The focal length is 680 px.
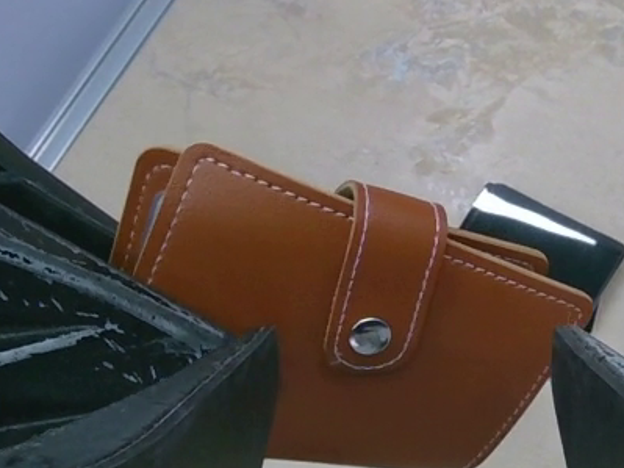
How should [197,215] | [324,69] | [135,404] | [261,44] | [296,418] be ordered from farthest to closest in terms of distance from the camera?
[261,44], [324,69], [296,418], [197,215], [135,404]

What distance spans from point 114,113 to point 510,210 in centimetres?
33.4

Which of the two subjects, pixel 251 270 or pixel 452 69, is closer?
pixel 251 270

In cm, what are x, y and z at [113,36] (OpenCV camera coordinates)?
(-17.3, -17.5, 63.3)

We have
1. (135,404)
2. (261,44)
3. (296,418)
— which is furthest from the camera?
(261,44)

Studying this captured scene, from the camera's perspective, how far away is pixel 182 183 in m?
0.15

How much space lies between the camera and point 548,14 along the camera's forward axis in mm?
441

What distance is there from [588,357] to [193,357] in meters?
0.08

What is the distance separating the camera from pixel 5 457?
0.263 feet

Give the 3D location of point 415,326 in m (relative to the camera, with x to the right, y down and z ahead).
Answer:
(0.024, 0.021, 0.154)

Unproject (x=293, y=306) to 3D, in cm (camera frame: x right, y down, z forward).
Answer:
(-0.4, 1.6, 15.4)

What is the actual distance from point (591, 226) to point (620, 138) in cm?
6.0

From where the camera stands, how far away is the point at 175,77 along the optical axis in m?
0.56

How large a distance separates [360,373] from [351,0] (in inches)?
16.16

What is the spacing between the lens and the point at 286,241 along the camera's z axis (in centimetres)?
14.9

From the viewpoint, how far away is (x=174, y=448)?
0.09 m

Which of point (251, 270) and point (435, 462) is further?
point (435, 462)

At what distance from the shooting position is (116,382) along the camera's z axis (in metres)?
0.15

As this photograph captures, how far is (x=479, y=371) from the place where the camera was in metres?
0.16

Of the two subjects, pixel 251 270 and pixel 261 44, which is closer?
pixel 251 270

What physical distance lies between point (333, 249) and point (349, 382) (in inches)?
1.39

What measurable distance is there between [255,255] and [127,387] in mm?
39

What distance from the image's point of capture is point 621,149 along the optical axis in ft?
1.26
